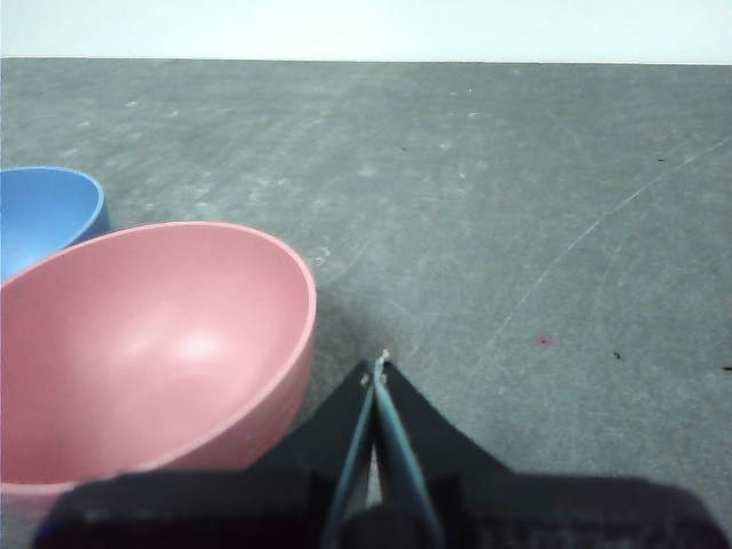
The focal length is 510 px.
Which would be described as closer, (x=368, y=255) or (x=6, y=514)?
(x=6, y=514)

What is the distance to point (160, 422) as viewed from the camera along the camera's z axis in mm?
256

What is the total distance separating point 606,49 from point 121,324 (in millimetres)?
677

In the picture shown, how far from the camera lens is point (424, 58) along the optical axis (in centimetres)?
73.6

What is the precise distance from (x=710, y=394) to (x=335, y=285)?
216 mm

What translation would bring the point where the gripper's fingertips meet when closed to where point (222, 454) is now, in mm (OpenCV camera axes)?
(-49, 33, 33)

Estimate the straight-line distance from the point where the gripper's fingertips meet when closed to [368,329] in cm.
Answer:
17.2

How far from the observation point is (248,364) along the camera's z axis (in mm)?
272

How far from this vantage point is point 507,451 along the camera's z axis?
237 millimetres

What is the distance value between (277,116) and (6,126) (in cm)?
32.9

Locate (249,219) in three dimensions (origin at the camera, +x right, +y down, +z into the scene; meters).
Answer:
(-0.101, -0.043, 0.414)

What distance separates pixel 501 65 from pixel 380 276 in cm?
47.5

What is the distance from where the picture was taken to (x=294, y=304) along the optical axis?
0.24 m

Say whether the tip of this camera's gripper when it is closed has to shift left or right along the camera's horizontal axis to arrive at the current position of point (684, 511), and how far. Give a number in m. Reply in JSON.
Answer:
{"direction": "right", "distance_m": 0.032}

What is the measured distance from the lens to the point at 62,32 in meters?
0.84

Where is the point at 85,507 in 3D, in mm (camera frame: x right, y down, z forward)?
(-30, 24, 53)

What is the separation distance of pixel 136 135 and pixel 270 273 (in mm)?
403

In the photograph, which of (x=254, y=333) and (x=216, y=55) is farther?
(x=216, y=55)

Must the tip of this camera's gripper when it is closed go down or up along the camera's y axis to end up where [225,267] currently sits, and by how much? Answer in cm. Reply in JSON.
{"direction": "up", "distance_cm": 2.9}

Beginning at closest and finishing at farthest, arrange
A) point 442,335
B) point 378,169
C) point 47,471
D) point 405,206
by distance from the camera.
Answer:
point 47,471 → point 442,335 → point 405,206 → point 378,169

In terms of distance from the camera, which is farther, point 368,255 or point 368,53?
point 368,53

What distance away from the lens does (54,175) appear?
331 millimetres

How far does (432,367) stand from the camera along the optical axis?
279mm

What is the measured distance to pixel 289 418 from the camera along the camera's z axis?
201 millimetres

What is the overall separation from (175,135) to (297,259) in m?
0.40

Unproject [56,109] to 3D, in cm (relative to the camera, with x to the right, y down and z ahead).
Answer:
(-40.1, -20.7, 65.2)

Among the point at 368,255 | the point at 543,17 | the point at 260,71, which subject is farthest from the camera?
the point at 260,71
